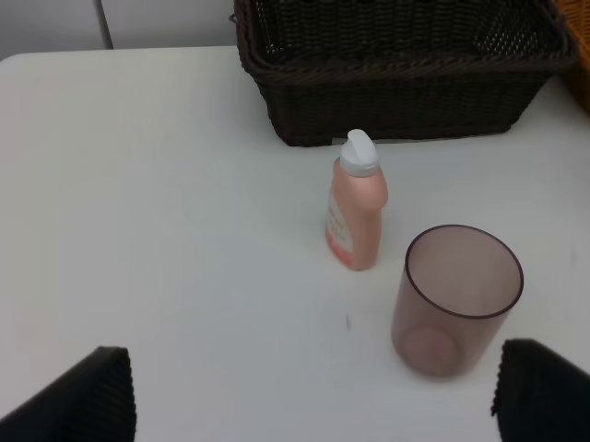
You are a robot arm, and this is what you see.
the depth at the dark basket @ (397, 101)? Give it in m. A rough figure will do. about 0.51 metres
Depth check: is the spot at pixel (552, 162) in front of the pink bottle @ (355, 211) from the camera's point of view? nope
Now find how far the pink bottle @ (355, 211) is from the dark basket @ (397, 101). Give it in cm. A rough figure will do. about 15 centimetres
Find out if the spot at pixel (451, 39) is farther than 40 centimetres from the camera yep
